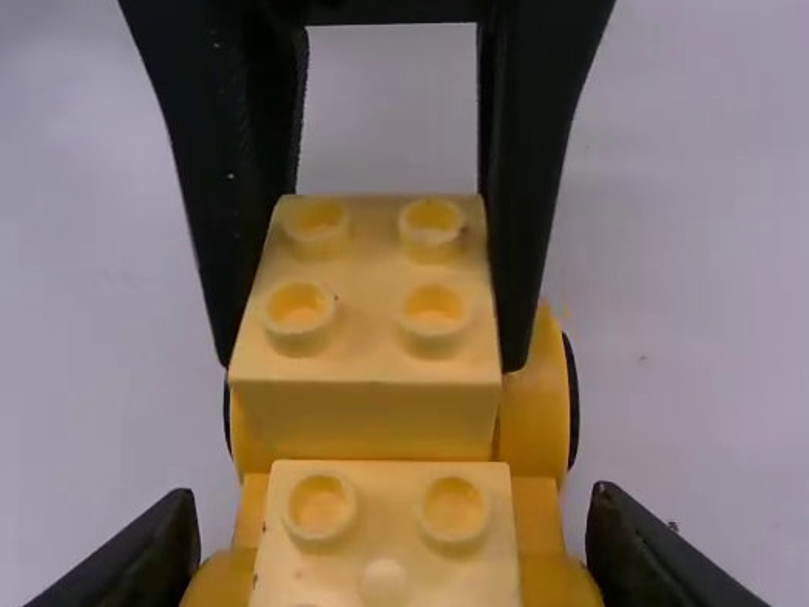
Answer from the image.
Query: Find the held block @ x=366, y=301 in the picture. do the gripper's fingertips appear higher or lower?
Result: lower
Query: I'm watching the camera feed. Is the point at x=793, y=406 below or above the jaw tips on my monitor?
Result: above
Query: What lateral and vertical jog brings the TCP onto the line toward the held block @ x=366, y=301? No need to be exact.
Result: left 4 millimetres, then up 39 millimetres
